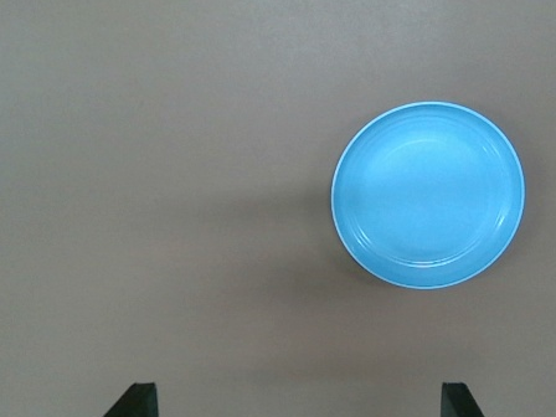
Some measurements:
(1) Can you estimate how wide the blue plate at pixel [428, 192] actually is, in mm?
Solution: I'd say 196 millimeters.
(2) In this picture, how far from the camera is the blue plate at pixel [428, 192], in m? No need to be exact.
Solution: The camera is 0.51 meters from the blue plate at pixel [428, 192].
